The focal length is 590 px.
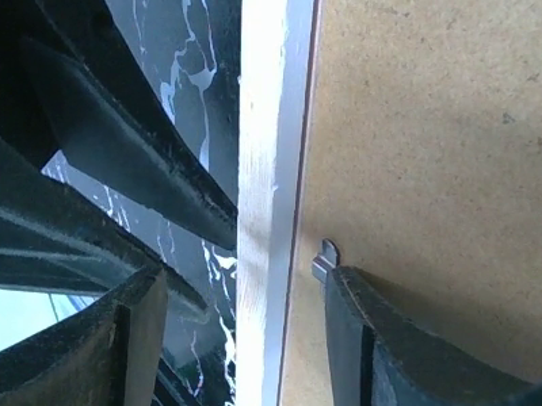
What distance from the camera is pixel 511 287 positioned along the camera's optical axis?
109mm

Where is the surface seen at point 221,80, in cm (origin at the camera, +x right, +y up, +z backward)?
(-1.6, 3.9, -18.7)

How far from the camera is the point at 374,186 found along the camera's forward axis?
5.07 inches

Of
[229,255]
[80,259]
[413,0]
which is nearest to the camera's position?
[413,0]

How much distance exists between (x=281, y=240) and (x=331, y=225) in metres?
0.02

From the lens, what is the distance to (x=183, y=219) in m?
0.19

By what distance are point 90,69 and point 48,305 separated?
593mm

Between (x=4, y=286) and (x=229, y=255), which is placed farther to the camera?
(x=229, y=255)

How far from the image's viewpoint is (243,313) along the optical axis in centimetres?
18.9

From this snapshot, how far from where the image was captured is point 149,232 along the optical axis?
292 millimetres

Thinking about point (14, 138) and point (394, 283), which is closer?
point (394, 283)

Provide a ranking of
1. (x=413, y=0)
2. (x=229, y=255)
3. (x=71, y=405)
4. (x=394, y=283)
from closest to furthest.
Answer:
(x=71, y=405), (x=413, y=0), (x=394, y=283), (x=229, y=255)

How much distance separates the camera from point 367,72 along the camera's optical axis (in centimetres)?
11.9

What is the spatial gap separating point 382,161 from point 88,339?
0.07 m

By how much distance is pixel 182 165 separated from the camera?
0.17 m

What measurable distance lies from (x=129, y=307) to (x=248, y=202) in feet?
0.18

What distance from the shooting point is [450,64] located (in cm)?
10.2

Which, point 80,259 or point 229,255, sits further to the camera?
point 229,255

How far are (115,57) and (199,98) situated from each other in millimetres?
45

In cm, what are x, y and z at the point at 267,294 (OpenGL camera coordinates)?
(-0.1, -2.7, -17.2)

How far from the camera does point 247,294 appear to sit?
181 millimetres

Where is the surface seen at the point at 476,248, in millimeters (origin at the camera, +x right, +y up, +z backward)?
(39, -9, -112)

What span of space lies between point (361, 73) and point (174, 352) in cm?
25.6
